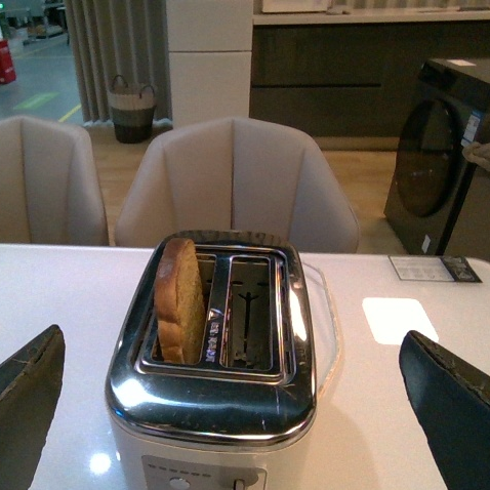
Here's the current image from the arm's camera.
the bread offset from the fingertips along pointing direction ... 197 millimetres
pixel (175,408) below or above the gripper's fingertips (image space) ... below
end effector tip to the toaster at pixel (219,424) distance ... 191 millimetres
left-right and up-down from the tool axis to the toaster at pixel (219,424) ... right by 6 millimetres / down by 164 millimetres
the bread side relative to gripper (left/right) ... left
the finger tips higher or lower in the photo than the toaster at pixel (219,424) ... higher
